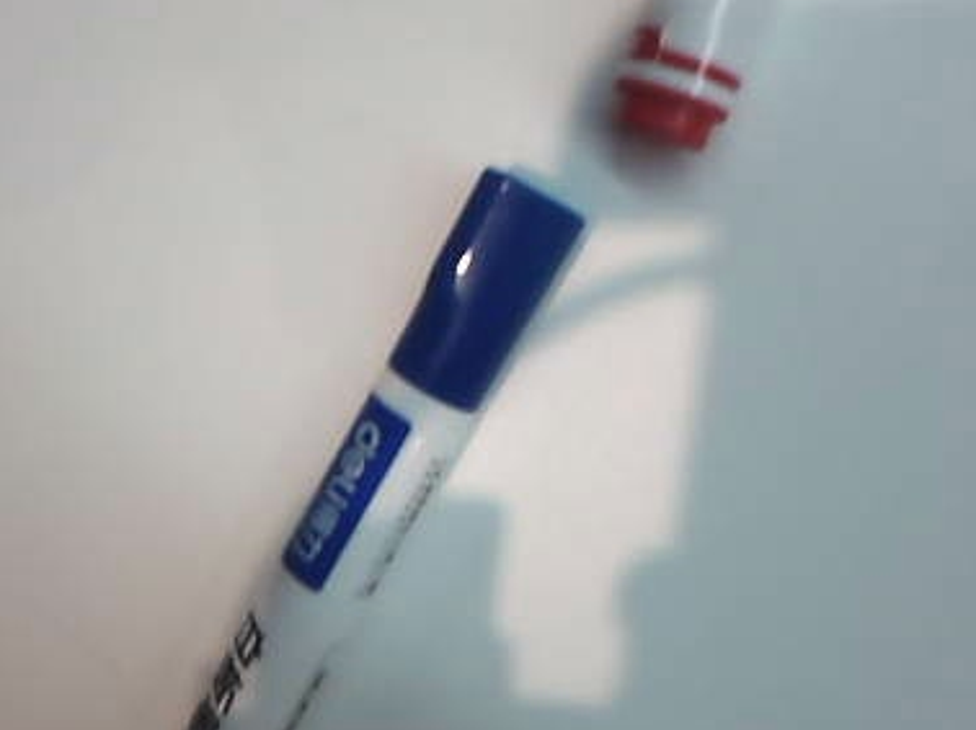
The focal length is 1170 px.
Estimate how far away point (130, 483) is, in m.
0.190
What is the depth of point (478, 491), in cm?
17.6
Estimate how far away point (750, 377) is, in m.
0.165
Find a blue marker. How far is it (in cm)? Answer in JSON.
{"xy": [512, 243], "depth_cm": 15.7}
